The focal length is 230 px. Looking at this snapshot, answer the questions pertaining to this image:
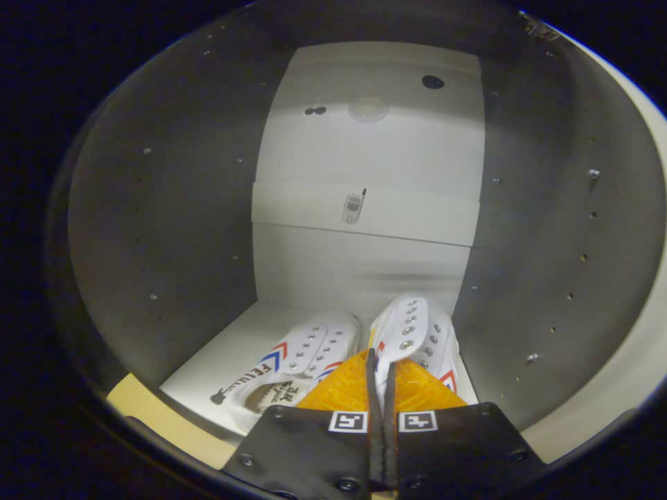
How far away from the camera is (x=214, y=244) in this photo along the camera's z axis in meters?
0.282

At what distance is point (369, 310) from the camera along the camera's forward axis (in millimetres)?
342

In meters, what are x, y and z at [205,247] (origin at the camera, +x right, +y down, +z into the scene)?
(-0.170, -0.005, 0.265)

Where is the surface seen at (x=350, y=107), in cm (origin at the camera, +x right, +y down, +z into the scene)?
(1.1, -24.8, 28.4)

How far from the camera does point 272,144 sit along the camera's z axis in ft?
1.063

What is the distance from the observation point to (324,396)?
8.6 centimetres

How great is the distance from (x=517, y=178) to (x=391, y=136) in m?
0.189

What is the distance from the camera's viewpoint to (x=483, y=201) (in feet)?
0.821

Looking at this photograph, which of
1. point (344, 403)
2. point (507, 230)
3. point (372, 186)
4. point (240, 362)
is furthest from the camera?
point (372, 186)

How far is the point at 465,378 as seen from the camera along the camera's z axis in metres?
0.195

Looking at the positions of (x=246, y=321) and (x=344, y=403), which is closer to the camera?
(x=344, y=403)

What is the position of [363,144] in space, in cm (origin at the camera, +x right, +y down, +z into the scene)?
(3.4, -17.4, 29.3)

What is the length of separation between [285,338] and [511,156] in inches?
13.66

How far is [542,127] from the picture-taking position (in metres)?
0.101

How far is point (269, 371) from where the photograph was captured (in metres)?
0.188

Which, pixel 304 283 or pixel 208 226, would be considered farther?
pixel 304 283

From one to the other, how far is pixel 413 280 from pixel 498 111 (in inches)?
12.12

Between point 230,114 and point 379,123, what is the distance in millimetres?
216

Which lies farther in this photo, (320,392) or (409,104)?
(409,104)

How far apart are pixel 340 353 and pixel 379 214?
0.209 meters

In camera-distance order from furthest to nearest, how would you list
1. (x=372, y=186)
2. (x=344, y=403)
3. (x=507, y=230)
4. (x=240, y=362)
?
(x=372, y=186), (x=240, y=362), (x=507, y=230), (x=344, y=403)

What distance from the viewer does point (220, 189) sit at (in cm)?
27.5

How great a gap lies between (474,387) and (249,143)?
48.2cm
